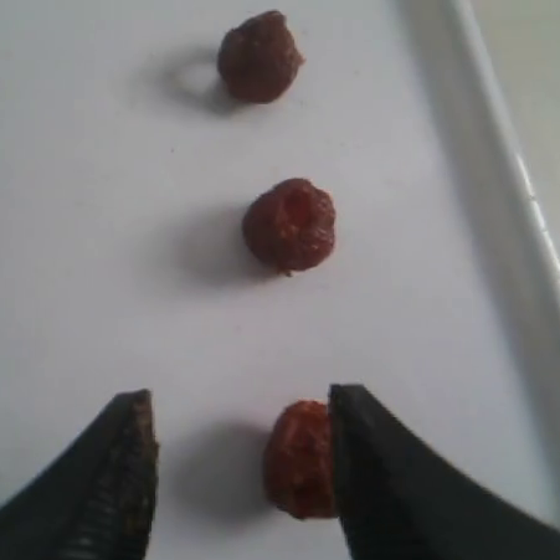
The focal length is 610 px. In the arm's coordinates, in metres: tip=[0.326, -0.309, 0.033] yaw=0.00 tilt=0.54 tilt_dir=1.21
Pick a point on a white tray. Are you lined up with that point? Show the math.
White tray: at (50, 174)
Going straight down, the gripper lands at: (198, 410)
Gap right in the picture ≈ -0.043 m
Gap up in the picture ≈ 0.066 m
Picture right, in the arm's axes = (cos(yaw), sin(yaw)) = (cos(0.00), sin(0.00)) = (1.000, 0.000)
Picture up, in the arm's axes = (-sin(yaw), cos(yaw)) = (0.000, 1.000)
Move = gap right × picture right + gap up × picture up = -0.043 × (1.000, 0.000) + 0.066 × (0.000, 1.000) = (-0.043, 0.066) m
Goal = tip + move = (0.326, -0.309) + (-0.043, 0.066) = (0.283, -0.243) m
Length of the move = √((-0.043)² + 0.066²) = 0.079 m
Lined up (within 0.02 m)? 0.079 ≥ 0.02, so no
